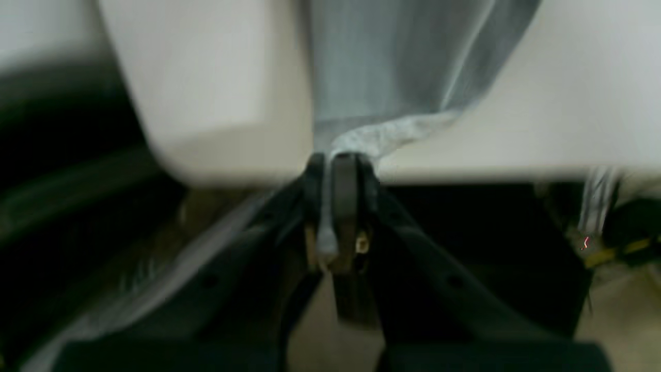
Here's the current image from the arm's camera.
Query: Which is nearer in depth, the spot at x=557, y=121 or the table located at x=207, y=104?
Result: The spot at x=557, y=121 is nearer.
